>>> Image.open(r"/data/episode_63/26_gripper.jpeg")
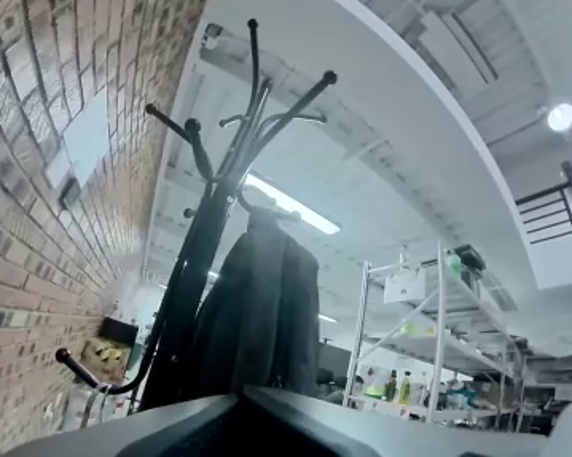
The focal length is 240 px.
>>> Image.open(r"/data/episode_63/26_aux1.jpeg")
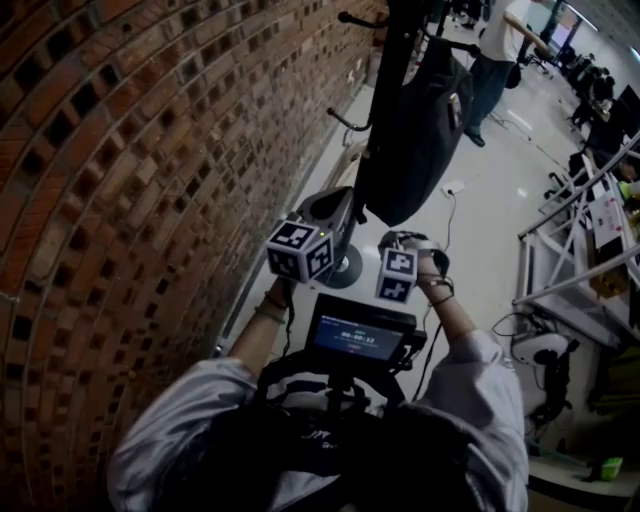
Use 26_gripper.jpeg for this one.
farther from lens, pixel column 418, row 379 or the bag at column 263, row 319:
pixel column 418, row 379
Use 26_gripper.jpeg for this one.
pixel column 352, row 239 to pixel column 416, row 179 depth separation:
1.012 metres
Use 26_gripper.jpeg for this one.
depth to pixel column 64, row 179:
0.516 metres
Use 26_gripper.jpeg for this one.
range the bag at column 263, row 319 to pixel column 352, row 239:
3.131 metres
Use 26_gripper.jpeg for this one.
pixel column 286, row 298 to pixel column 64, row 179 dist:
0.724 metres
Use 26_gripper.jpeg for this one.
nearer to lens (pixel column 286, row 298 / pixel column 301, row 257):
pixel column 286, row 298
